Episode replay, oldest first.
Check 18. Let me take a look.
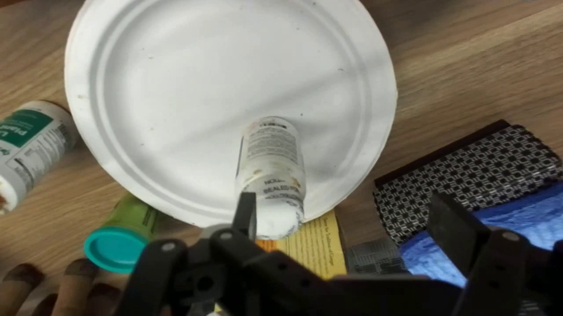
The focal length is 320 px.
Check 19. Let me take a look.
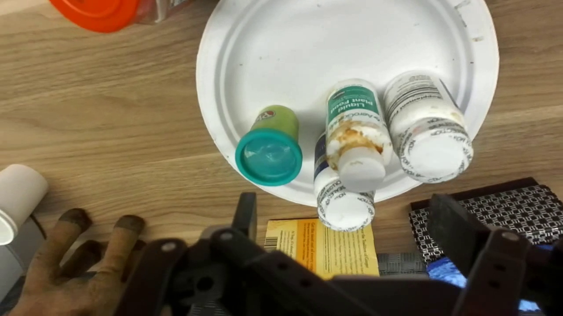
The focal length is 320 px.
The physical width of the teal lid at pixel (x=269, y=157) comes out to 50 mm.
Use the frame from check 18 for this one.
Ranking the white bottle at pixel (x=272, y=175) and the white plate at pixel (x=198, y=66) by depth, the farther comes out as the white plate.
